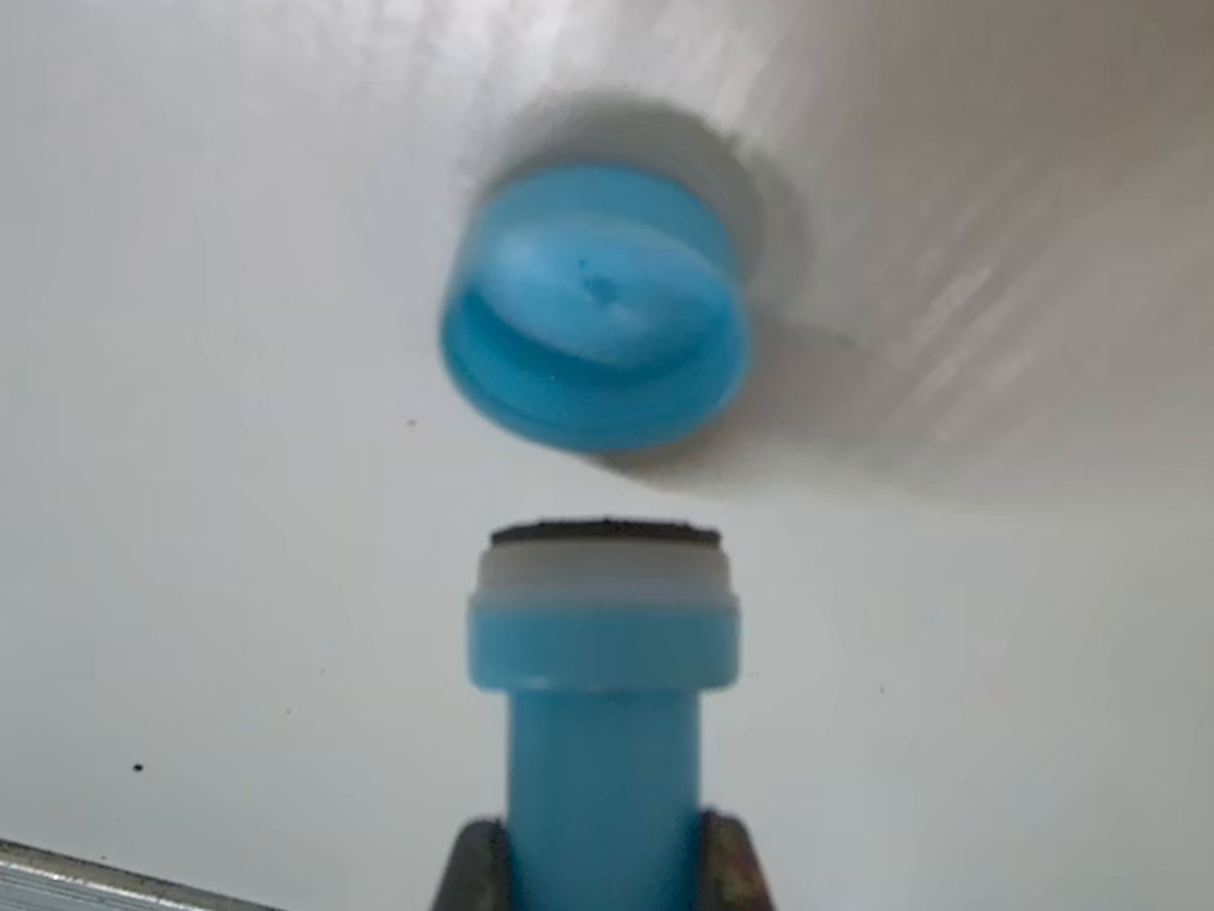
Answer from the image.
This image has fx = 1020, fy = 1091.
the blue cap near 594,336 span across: 2.6cm.
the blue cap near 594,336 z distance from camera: 8.9cm.
